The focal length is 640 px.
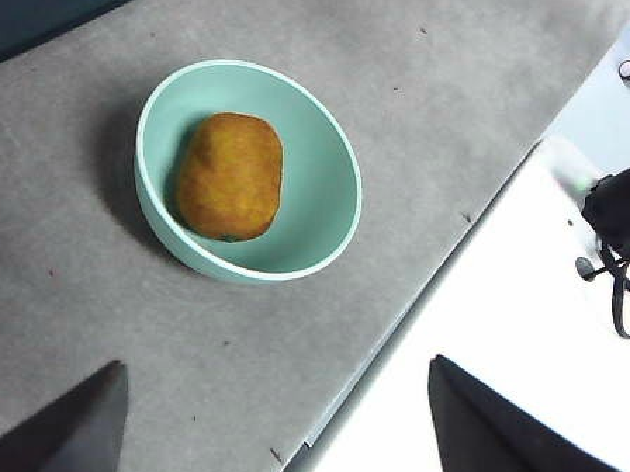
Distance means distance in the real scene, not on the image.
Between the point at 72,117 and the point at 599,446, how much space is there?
0.38 meters

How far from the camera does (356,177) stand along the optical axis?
34.1cm

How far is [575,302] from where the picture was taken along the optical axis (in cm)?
47.1

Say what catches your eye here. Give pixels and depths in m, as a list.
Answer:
- mint-green bowl (321,217): 0.345 m

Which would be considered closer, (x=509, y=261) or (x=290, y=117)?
(x=290, y=117)

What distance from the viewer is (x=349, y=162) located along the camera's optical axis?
34.7 centimetres

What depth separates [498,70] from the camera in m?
0.54

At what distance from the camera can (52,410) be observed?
99 mm

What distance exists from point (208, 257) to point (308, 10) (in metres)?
0.24

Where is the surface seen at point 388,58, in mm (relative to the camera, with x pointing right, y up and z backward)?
(55, 132, -476)

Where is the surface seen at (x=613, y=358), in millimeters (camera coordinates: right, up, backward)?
(211, -87, -468)

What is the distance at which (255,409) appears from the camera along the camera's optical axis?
324 millimetres

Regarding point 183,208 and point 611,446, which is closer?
point 183,208

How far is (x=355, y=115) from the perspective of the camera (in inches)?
17.20

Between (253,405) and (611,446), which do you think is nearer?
(253,405)

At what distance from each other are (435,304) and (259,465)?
0.16 metres

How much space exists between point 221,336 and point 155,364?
0.125ft

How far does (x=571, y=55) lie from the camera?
60.3cm
